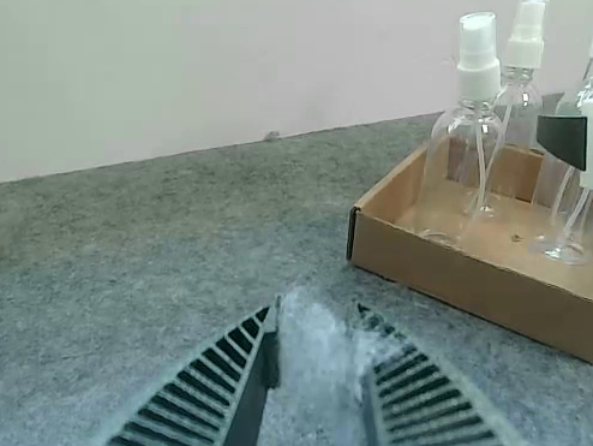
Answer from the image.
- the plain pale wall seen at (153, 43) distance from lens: 416 mm.
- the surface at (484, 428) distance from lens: 89 mm.
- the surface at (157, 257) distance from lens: 345 mm.
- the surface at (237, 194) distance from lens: 415 mm.
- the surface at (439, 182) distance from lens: 336 mm.
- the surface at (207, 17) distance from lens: 423 mm.
